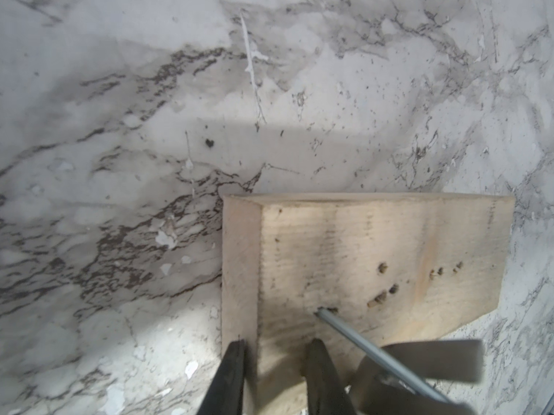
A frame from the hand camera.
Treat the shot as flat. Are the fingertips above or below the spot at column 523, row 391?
Above
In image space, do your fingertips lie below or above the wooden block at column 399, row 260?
Below
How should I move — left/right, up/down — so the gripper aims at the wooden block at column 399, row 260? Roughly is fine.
Right 6 centimeters, up 2 centimeters
